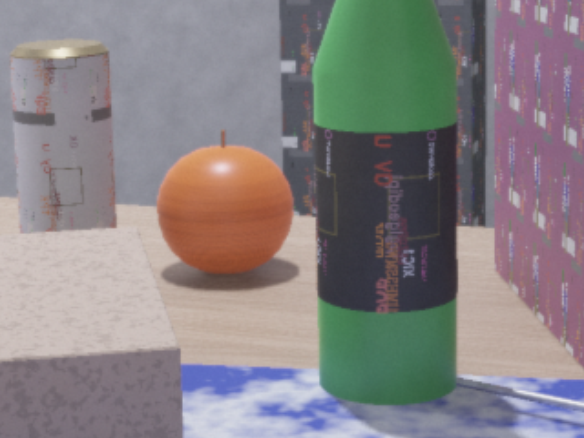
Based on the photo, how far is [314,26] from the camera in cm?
220.0

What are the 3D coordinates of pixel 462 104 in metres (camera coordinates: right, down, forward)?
(0.248, -0.166, 2.150)

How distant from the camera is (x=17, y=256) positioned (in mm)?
658

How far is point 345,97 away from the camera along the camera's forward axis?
595mm

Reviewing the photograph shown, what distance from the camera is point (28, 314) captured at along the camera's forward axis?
570 mm

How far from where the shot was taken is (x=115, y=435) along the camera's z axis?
0.531 m

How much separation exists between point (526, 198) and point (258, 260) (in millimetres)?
155

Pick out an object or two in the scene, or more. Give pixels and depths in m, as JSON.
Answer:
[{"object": "bottle", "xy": [385, 152], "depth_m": 0.594}, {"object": "can", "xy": [62, 135], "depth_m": 0.769}]

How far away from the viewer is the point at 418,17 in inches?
23.36

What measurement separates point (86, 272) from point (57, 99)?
0.164 meters

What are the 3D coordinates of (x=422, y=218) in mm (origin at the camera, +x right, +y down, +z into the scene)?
(53, 0, 603)

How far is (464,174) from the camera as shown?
7.128 feet

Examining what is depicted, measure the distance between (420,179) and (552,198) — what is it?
0.410 ft

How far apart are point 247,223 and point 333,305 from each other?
184 millimetres

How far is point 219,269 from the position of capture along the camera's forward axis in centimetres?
81.4
